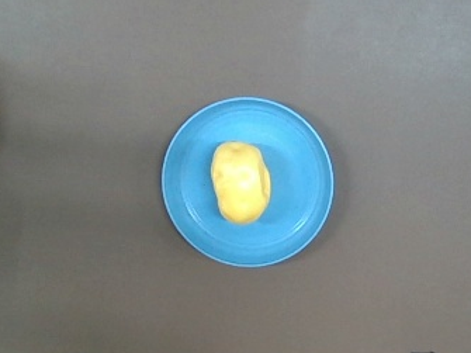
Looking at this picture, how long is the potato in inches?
about 3.6 in
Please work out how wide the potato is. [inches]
about 2.5 in
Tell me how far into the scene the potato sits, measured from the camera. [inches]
about 23.4 in
